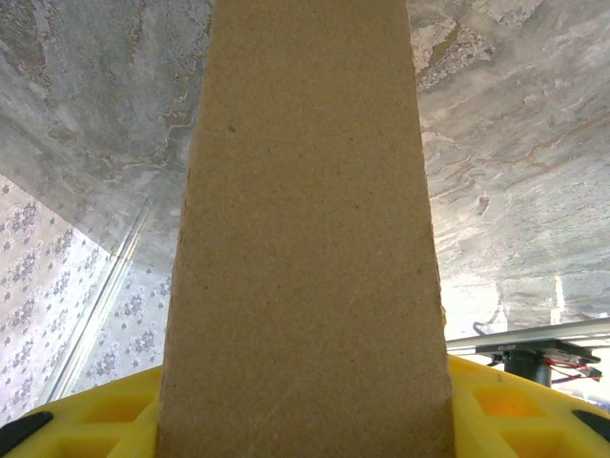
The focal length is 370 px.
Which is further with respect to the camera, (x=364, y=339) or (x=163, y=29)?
(x=163, y=29)

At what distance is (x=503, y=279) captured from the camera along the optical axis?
337 mm

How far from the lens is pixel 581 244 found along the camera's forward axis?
0.801 ft

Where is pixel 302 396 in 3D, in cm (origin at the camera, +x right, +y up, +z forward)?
(-0.1, -2.8, 6.3)

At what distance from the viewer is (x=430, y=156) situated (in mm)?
207

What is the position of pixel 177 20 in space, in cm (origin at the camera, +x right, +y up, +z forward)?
(-5.8, 9.5, 16.8)

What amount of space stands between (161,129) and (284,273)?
0.758ft

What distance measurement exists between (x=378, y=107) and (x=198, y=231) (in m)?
0.045

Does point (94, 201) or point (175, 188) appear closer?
point (175, 188)

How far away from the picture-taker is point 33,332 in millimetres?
648

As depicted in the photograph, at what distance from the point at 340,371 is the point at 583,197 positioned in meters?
0.203

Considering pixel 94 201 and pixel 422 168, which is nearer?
pixel 422 168

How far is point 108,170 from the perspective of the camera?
0.366 m

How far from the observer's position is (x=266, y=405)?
2.43 inches

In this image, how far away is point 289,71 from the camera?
0.259 ft

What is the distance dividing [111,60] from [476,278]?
1.110 feet

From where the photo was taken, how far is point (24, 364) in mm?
647

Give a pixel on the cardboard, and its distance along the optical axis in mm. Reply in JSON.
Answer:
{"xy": [305, 248], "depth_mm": 69}
